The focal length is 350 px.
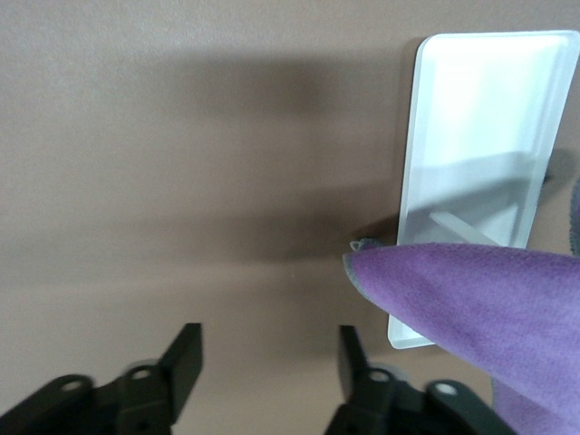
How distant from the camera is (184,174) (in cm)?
22.4

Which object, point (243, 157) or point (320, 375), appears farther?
point (320, 375)

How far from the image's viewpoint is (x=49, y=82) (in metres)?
0.193

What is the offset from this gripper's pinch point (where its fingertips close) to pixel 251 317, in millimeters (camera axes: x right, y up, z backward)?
(-22, -13, -112)

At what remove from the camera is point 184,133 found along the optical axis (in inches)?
8.45

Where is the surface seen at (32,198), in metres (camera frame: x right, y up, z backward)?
(-0.162, 0.014, -0.216)

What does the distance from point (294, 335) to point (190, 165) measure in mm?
161

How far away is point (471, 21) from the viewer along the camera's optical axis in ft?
0.701

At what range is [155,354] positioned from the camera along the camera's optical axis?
0.277 metres

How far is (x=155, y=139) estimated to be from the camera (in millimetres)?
213

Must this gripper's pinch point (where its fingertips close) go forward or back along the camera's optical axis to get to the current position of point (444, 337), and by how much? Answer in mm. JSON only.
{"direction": "forward", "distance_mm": 20}

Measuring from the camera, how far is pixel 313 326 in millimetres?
290

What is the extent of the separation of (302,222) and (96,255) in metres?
0.142

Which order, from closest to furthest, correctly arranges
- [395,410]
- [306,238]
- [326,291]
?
[395,410], [306,238], [326,291]

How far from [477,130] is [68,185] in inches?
10.65

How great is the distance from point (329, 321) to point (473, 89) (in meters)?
0.200

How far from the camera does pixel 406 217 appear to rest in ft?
0.841

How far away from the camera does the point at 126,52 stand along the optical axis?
193mm

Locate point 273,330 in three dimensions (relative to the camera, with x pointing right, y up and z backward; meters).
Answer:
(-0.016, -0.088, -0.284)

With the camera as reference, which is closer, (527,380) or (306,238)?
(527,380)

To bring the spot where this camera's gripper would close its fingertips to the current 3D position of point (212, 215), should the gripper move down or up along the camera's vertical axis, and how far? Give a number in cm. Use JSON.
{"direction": "up", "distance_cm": 6.6}

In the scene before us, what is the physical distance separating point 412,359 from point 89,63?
0.336m

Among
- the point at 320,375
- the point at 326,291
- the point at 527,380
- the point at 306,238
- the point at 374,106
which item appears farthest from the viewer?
the point at 320,375

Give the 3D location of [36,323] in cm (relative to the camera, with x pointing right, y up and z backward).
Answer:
(-18.4, -7.3, -25.0)

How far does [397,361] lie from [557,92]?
0.246 m

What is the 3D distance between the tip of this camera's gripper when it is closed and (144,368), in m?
0.063

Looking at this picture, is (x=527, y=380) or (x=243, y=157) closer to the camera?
(x=527, y=380)
